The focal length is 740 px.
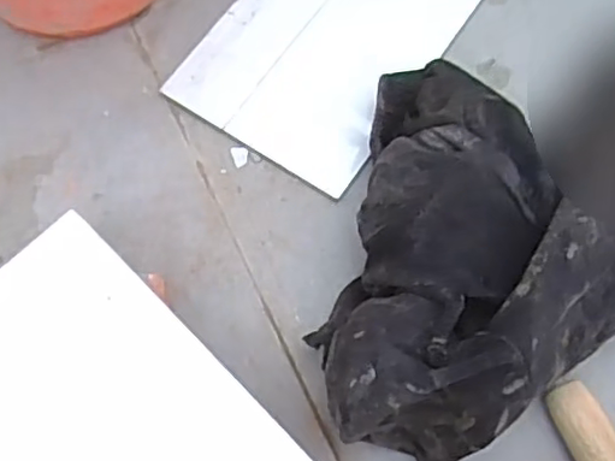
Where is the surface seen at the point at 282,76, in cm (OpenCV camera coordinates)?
(-2.2, -13.1, 62.9)

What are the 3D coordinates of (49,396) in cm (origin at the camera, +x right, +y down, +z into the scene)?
(-16.8, 10.8, 48.0)

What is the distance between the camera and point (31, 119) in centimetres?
60.8

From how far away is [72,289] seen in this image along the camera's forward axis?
19.52 inches

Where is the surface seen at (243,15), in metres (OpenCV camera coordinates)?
(-0.056, -0.189, 0.647)

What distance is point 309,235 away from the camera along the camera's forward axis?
0.58m

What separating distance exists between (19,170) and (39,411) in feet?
0.69

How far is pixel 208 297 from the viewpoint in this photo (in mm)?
559

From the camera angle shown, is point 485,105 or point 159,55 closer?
point 485,105

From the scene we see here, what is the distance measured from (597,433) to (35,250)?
0.40 metres

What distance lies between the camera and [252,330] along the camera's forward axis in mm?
552

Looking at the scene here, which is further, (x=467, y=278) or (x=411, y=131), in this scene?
(x=411, y=131)

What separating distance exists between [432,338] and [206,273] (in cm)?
19.1

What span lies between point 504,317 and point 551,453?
142 millimetres

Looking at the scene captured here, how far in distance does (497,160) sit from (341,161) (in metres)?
0.12

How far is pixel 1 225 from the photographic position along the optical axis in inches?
22.58

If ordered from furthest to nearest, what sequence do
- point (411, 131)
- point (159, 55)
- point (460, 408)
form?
point (159, 55)
point (411, 131)
point (460, 408)

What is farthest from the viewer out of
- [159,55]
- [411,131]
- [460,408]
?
[159,55]

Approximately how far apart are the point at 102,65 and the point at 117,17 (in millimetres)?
43

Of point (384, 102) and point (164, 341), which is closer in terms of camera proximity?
point (164, 341)

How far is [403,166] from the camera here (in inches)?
20.14

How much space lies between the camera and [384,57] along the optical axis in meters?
0.64

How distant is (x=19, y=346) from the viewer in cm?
48.7
